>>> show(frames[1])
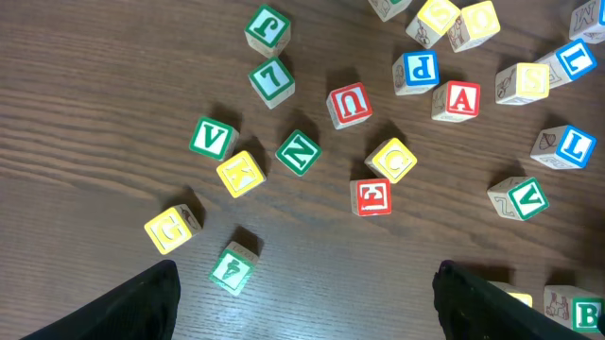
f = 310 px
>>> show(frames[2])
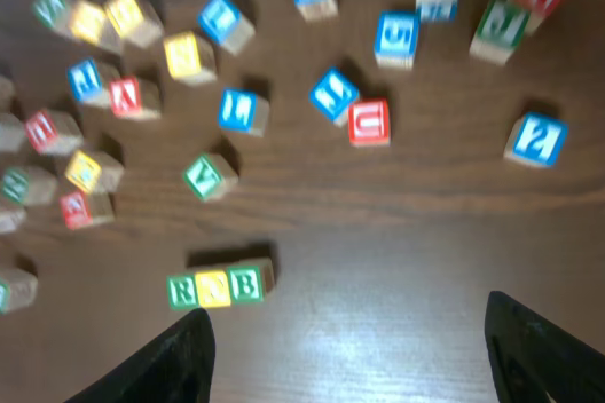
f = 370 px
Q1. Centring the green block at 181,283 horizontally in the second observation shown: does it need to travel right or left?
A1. right

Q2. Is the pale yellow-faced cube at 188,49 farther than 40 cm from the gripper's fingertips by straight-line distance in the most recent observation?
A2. no

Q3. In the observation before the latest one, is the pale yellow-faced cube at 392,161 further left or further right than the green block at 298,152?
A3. right

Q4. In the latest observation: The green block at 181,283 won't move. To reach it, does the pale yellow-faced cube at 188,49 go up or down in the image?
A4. down

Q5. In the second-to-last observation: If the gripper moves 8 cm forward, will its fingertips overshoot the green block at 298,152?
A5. no

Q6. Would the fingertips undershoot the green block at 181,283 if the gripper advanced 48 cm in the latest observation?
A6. no

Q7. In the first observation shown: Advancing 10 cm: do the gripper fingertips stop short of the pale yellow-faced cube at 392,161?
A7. yes

